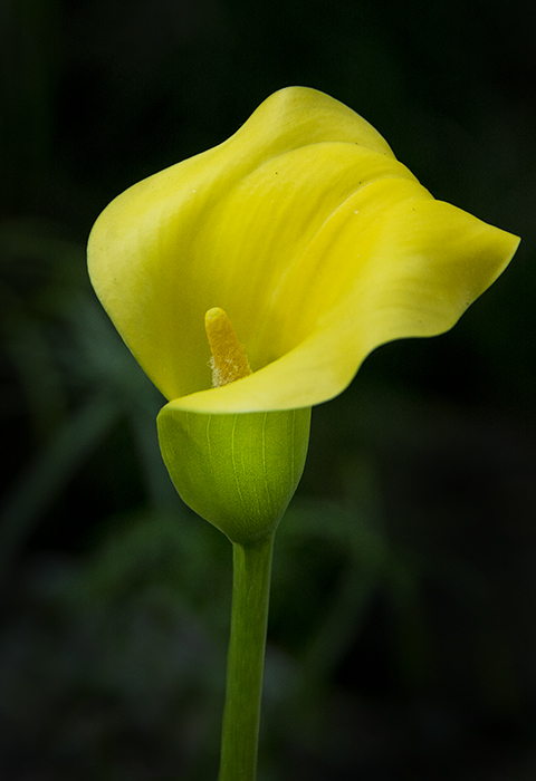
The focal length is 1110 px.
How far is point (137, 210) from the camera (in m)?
0.271
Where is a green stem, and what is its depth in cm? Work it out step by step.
Position in the image: (246, 659)
Edges: (237, 780), (257, 541)
Span in pixels = √((257 − 237)² + (780 − 541)²) = 240 px
Physical span ≈ 5.5 cm
Distance from the camera = focal length × physical span ÷ span in pixels = 1110 × 5.5 ÷ 240 = 25.4 cm
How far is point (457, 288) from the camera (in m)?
0.221
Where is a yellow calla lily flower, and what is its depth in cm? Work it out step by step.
Position in the image: (273, 321)
Edges: (222, 779), (323, 98)
Span in pixels = √((323 − 222)² + (779 − 98)²) = 688 px
Physical span ≈ 15.9 cm
Distance from the camera = focal length × physical span ÷ span in pixels = 1110 × 15.9 ÷ 688 = 25.7 cm
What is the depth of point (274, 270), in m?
0.265
